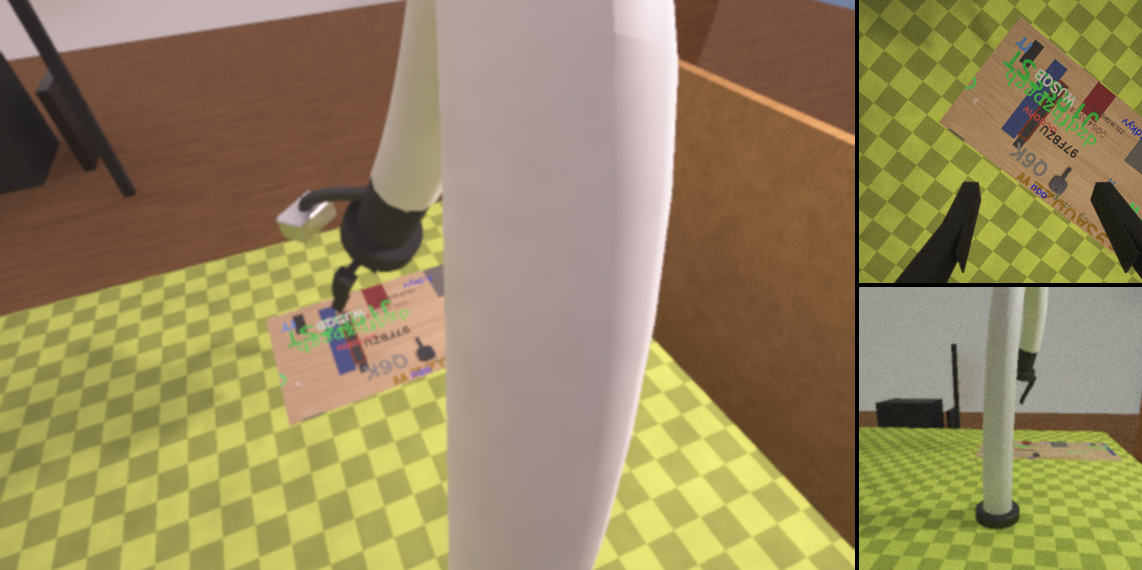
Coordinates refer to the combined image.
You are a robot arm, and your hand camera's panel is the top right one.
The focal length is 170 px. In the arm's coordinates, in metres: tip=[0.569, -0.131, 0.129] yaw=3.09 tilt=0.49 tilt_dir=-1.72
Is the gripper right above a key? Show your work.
Key: at (1060, 183)
Where the gripper would land: (1018, 155)
Gap right in the picture ≈ 0.066 m
Gap up in the picture ≈ -0.045 m
Picture right, in the arm's axes = (cos(yaw), sin(yaw)) = (cos(3.09), sin(3.09)) = (-0.999, 0.052)
Picture up, in the arm's axes = (-sin(yaw), cos(yaw)) = (-0.052, -0.999)
Move = gap right * picture right + gap up * picture up = 0.066 * (-0.999, 0.052) + (-0.045) * (-0.052, -0.999) = (-0.064, 0.048) m
Target = tip + move = (0.569, -0.131) + (-0.064, 0.048) = (0.505, -0.083) m
Length of the move = sqrt((-0.064)^2 + 0.048^2) = 0.080 m
Lined up (within 0.02 m)? 0.080 >= 0.02, so no
